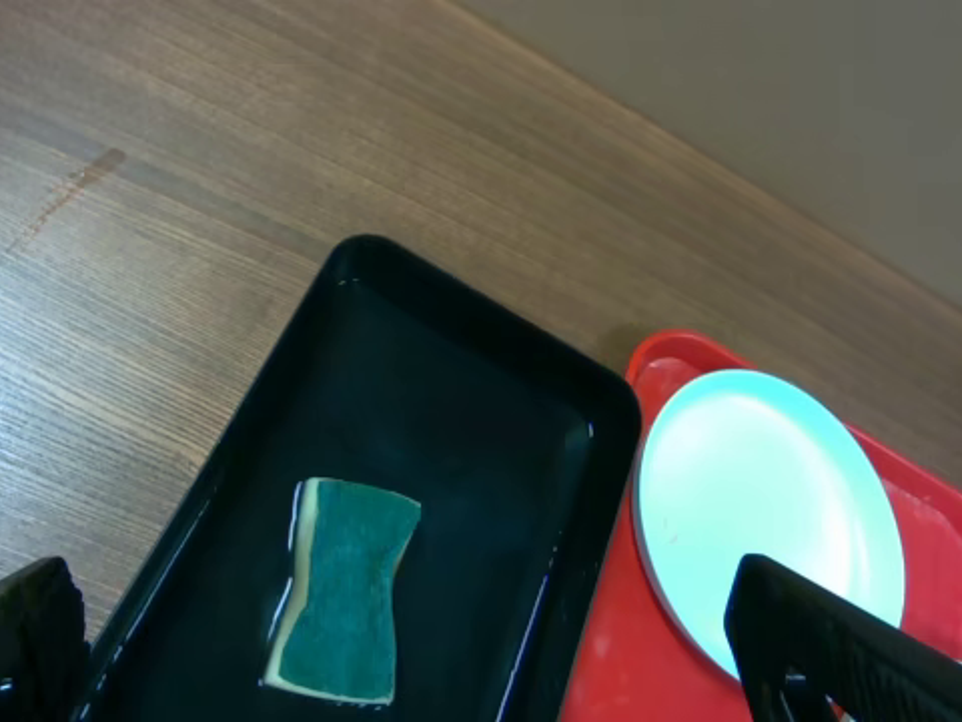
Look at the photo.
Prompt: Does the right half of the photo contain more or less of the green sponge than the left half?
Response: less

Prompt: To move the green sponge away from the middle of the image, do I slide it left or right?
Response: left

